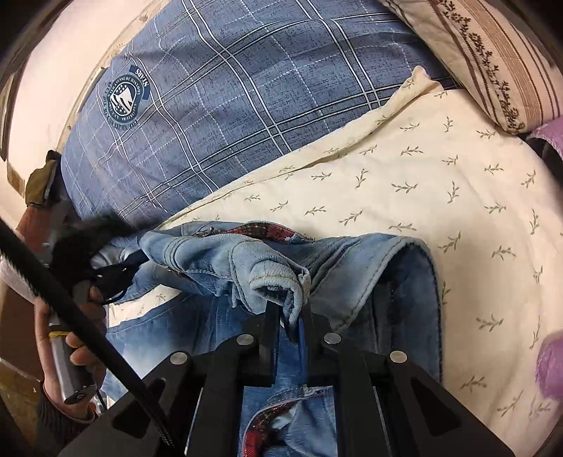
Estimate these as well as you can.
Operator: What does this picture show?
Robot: A black gripper holds a piece of blue denim clothing over a bed, while a hand grips a black device on the left.
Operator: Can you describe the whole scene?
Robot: A black gripper at the bottom is pinching blue denim clothing with red patterned trim, which lies on a cream sheet printed with small sprigs. Behind it is a blue plaid fabric item with a round emblem, and a striped pillow sits at the top right. On the left, a person's hand holds a black device, partly blurred.
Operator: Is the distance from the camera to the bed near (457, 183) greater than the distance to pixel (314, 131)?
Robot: no
